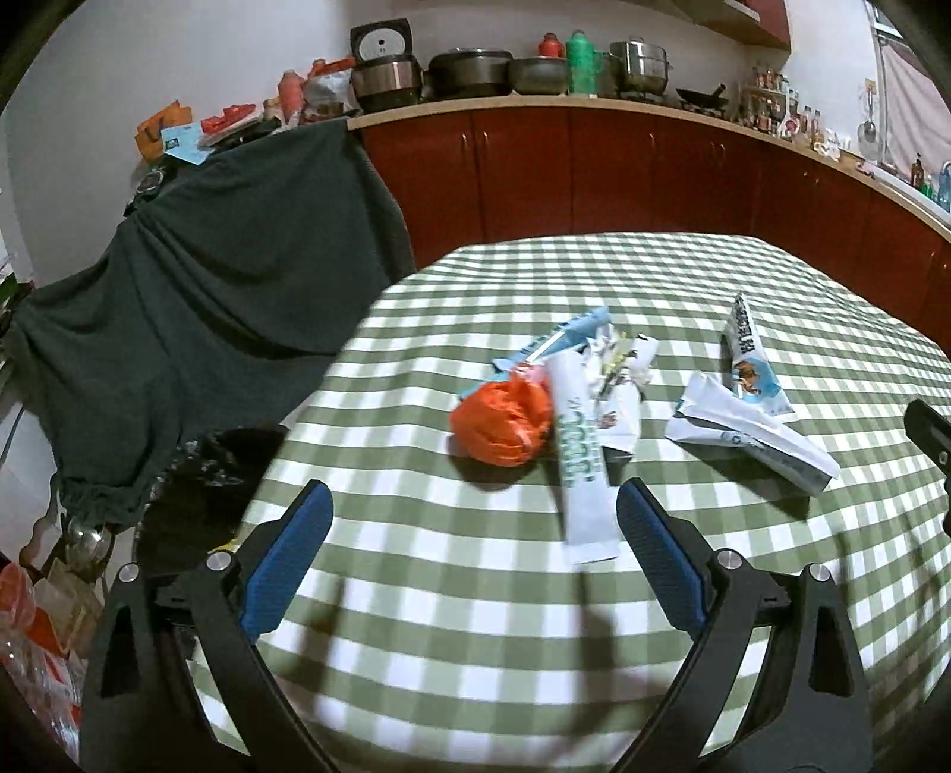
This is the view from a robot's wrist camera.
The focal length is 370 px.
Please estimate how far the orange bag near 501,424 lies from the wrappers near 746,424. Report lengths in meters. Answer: 0.120 meters
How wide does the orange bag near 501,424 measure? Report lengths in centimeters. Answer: 4.5 centimeters
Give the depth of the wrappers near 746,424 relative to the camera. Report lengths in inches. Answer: 5.5 inches
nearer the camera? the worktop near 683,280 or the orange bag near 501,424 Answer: the orange bag
